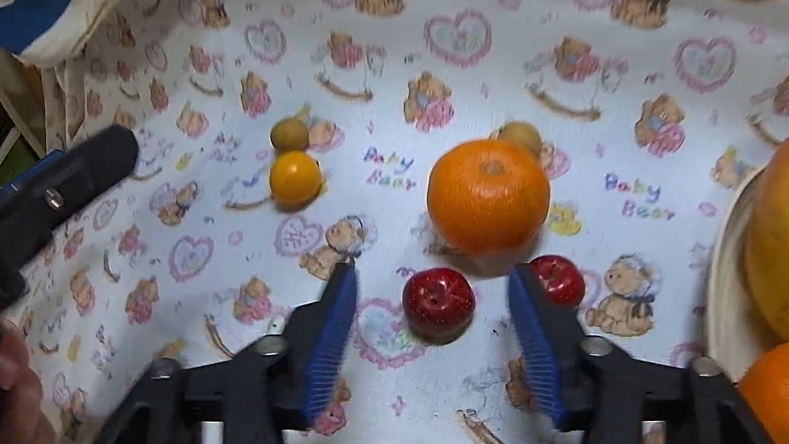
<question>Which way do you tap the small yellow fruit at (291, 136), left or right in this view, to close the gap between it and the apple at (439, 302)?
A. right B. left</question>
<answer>A</answer>
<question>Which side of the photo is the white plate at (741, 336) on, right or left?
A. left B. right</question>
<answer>B</answer>
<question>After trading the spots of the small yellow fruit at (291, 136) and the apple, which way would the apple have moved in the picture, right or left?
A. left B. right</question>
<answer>A</answer>
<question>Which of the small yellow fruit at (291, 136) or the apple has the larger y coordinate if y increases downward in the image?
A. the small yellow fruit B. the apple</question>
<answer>B</answer>
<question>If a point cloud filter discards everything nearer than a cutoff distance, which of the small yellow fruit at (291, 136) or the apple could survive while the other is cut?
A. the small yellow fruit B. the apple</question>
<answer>A</answer>
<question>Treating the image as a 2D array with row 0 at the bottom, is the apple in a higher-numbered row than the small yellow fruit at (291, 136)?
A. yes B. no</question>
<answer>B</answer>
